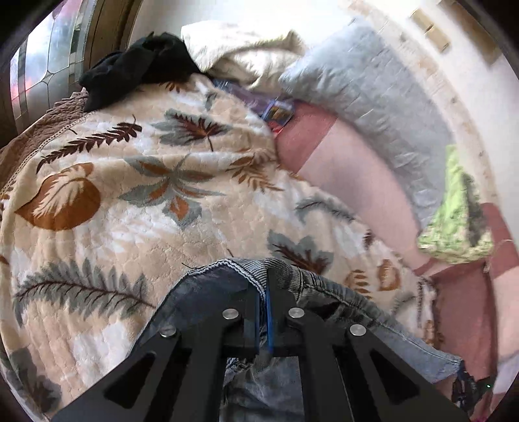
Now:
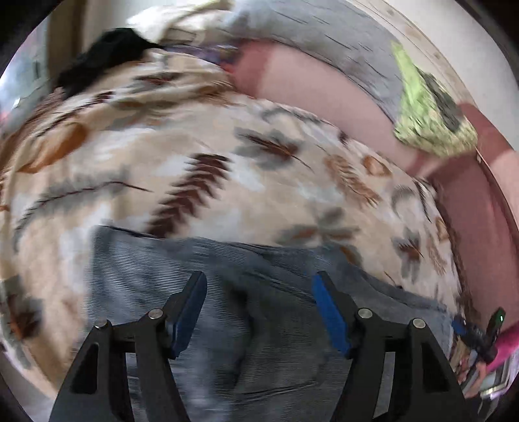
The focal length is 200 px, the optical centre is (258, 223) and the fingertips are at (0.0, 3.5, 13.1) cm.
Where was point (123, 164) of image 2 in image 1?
[139, 272]
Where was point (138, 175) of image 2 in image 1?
[156, 293]
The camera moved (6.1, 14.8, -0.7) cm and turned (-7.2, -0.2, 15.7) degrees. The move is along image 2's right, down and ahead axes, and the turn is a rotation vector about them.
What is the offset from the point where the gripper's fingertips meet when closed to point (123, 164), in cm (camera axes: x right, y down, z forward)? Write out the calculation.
In image 1: (139, 272)
Lens distortion: too large to triangulate
Estimated depth ≈ 21.7 cm
Right of the camera ≈ -18.4 cm
Down from the camera ≈ -8.0 cm
From the fingertips = (right, down, depth) − fingertips = (-18.4, -8.0, 21.7) − (0.0, 3.5, 13.1) = (-18.4, -11.5, 8.6) cm
Would the fingertips close on that exact spot? no
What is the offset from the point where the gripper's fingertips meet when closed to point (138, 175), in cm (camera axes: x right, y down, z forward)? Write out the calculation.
In image 1: (156, 293)
Lens distortion: too large to triangulate
Estimated depth ≈ 22.1 cm
Right of the camera ≈ -15.7 cm
Down from the camera ≈ -6.3 cm
From the fingertips = (right, down, depth) − fingertips = (-15.7, -6.3, 22.1) − (0.0, 3.5, 13.1) = (-15.7, -9.8, 9.0) cm
Would the fingertips close on that exact spot? no
